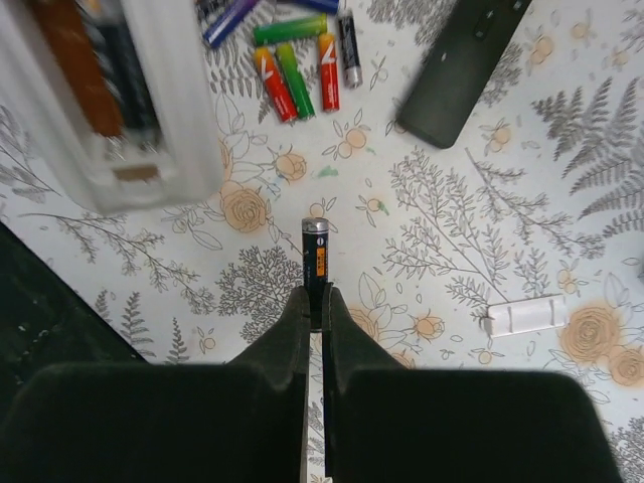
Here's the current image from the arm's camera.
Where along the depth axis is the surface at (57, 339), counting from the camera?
Approximately 25.3 cm

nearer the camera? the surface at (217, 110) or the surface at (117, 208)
The surface at (117, 208)

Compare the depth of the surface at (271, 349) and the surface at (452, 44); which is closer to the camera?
The surface at (271, 349)

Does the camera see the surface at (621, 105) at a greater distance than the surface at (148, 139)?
Yes

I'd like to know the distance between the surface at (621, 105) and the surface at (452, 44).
Approximately 12.3 cm

